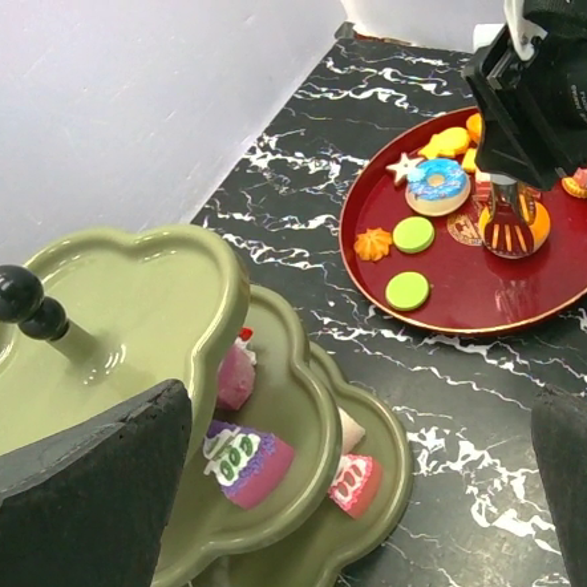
1. How far is it, along the gripper's heading, from the fingertips to the round red tray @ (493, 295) (m)?
0.298 m
2. tool tip to the pink cake slice @ (356, 484), distance please
Give it in m.
0.337 m
3. Sideways move to line up with the round red tray, please. Give it in m.
Right: 0.124 m
